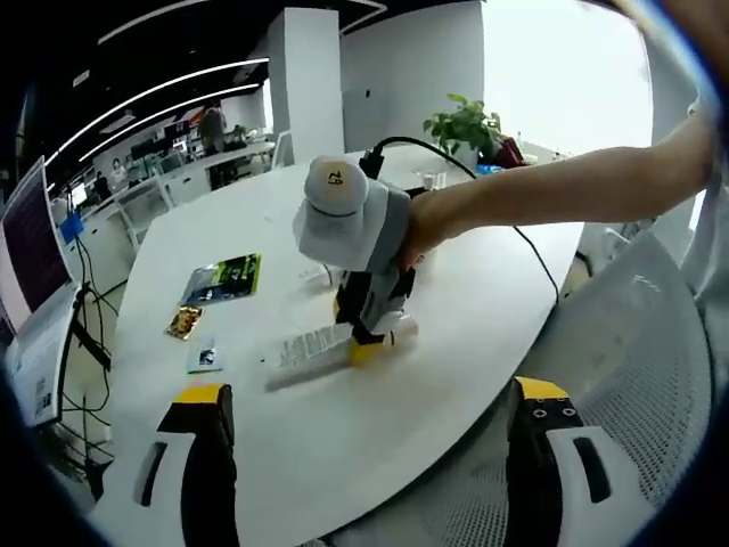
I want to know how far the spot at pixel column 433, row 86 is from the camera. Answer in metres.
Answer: Roughly 2.071m from the viewpoint.
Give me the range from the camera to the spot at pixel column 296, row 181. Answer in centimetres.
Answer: I'd say 81.9cm.
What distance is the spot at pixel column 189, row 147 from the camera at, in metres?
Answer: It's 3.192m away.
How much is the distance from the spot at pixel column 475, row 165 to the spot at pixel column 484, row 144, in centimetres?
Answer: I'd say 12.9cm.
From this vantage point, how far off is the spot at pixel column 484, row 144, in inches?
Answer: It's 32.3in away.
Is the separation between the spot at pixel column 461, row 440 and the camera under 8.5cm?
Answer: nope
